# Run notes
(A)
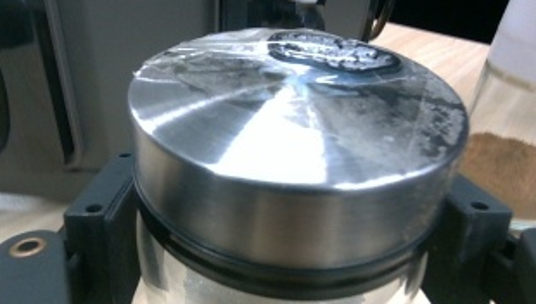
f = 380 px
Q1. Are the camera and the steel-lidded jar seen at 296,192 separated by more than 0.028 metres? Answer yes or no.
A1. yes

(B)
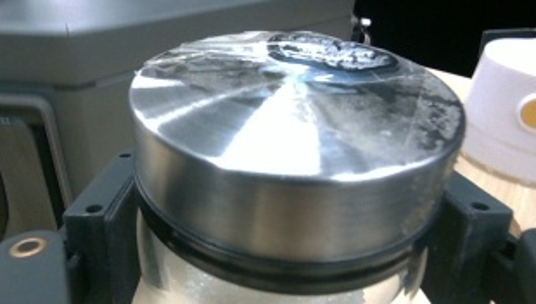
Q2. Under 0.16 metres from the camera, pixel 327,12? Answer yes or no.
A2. no

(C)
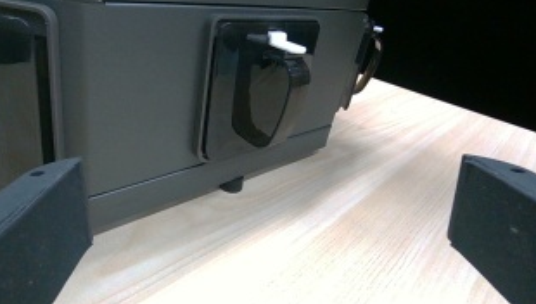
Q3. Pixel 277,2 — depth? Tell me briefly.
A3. About 0.206 metres.

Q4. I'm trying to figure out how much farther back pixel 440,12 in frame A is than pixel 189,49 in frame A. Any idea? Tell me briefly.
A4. About 0.927 metres further away.

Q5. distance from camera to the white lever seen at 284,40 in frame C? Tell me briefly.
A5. About 0.202 metres from the camera.

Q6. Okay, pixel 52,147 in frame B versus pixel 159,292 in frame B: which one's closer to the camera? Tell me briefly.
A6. It's pixel 159,292 in frame B.

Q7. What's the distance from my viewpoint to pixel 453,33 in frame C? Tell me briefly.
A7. The depth is 1.003 metres.

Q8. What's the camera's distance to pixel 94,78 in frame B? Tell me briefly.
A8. It's 0.139 metres away.

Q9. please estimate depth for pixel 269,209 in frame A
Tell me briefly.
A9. Pixel 269,209 in frame A sits about 0.054 metres away.

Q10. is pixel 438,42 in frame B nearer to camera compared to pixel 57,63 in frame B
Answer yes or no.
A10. no

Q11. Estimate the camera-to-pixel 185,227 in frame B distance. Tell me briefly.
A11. It's 0.062 metres away.

